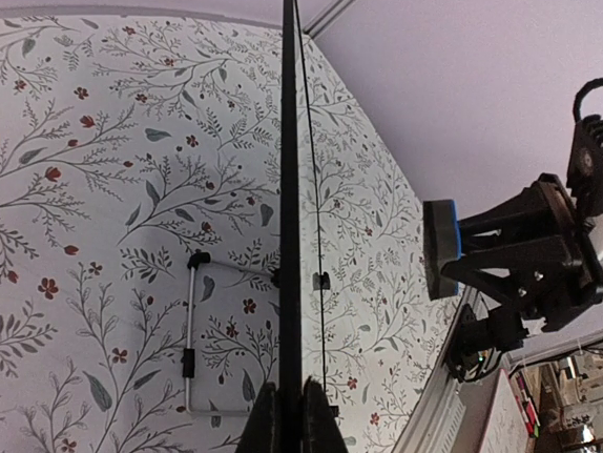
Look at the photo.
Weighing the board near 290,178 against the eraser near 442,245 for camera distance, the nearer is the board.
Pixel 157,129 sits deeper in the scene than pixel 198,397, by 8.7 cm.
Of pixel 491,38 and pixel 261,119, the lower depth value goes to pixel 261,119.
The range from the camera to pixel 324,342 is 40.8 cm.
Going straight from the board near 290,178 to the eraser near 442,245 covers 10.9 cm.
